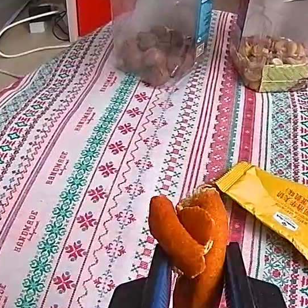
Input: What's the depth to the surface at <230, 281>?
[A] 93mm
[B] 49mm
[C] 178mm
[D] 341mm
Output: A
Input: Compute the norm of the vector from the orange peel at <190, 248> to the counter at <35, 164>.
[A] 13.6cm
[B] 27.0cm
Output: B
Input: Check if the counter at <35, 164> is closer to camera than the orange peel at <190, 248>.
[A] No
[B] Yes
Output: A
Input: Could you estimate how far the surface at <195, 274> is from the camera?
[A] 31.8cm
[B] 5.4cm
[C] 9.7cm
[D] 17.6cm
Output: C
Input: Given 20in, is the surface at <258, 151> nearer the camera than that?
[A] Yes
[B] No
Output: A
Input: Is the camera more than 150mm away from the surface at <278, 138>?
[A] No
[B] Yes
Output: B
